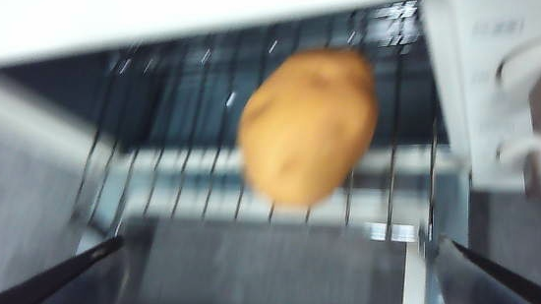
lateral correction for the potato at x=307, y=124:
right
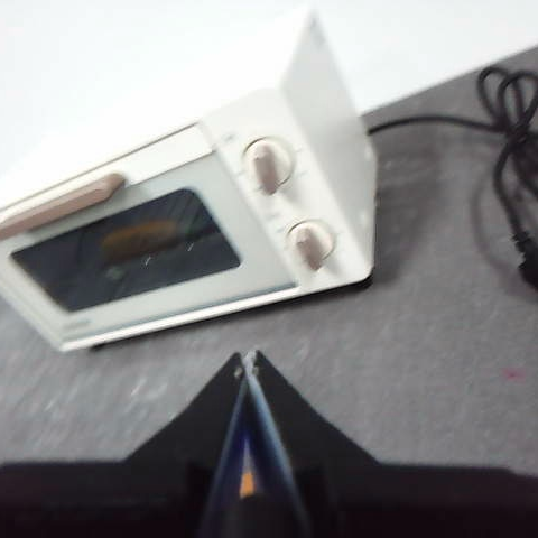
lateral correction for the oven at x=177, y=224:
left
